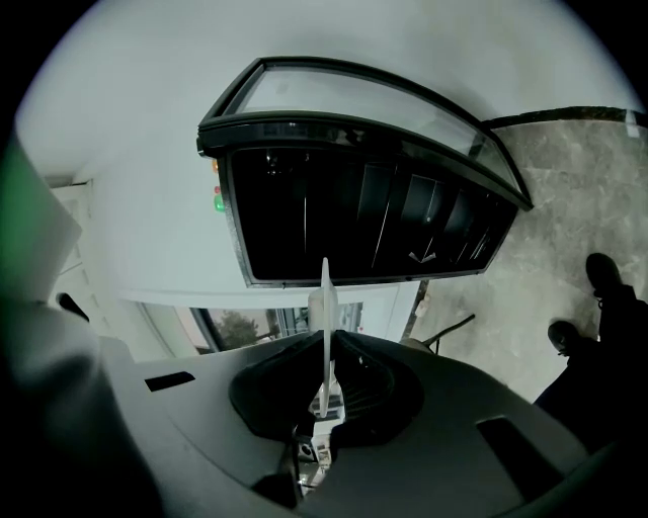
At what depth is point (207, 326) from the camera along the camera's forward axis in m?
1.103

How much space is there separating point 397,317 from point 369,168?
3.228ft

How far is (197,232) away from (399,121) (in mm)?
853

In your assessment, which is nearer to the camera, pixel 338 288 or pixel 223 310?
pixel 338 288

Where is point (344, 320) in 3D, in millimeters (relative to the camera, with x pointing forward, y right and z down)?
(1454, 133, 612)

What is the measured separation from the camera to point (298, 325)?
1.264 metres

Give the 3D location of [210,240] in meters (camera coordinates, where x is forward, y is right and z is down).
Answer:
(0.626, -0.584, -0.088)

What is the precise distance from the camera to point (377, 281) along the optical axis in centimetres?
45.3

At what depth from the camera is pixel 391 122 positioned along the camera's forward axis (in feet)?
0.595

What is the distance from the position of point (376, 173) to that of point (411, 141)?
33.0 cm

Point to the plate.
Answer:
(325,325)

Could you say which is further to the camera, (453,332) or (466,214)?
(453,332)

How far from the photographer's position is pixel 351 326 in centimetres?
141.6

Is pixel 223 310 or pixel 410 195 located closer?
pixel 410 195

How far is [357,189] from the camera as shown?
1.746 ft

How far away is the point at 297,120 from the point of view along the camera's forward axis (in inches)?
6.76

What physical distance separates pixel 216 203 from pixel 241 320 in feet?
3.806

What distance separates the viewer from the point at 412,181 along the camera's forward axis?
0.556m
